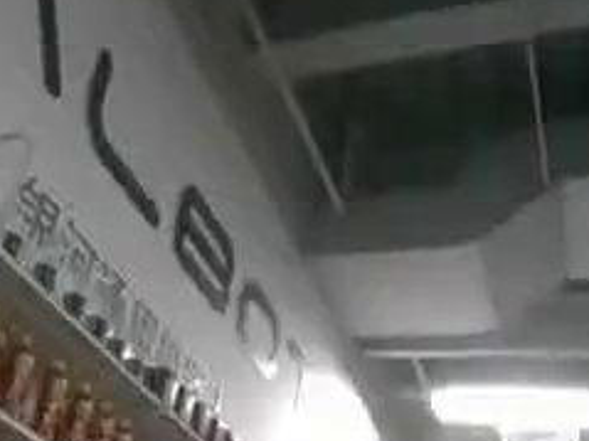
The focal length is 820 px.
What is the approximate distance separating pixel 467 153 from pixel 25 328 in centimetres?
347.4

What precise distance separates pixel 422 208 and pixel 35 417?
128.19 inches

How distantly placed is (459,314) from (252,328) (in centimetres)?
167.1

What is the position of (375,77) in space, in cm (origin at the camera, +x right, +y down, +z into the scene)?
(41.3, -77.2, 480.8)

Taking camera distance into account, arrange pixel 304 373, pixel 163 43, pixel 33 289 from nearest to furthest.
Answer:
pixel 33 289, pixel 163 43, pixel 304 373

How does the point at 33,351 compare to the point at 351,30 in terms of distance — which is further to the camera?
the point at 351,30

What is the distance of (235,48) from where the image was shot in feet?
13.318

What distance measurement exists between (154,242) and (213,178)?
2.219ft

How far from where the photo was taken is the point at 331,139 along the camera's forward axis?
16.098 feet

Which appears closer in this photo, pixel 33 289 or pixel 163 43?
pixel 33 289

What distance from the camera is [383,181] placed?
16.547 feet

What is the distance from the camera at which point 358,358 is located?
576.5 cm

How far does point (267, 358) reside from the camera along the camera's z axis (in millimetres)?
4202

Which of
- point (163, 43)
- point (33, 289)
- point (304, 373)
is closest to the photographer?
point (33, 289)

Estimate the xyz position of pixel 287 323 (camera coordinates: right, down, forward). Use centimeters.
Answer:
(-5.3, 56.5, 450.0)

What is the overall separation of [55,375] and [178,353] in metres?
1.245

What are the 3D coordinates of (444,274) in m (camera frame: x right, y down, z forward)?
(0.813, 0.317, 4.849)

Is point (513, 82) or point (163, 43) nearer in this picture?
point (163, 43)

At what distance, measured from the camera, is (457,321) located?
526.5 centimetres

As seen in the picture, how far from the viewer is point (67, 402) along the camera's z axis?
206.1 cm

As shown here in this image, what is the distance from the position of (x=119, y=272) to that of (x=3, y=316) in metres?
1.036

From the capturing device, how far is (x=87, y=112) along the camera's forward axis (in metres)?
2.791

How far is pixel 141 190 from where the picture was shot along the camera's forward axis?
309.0cm
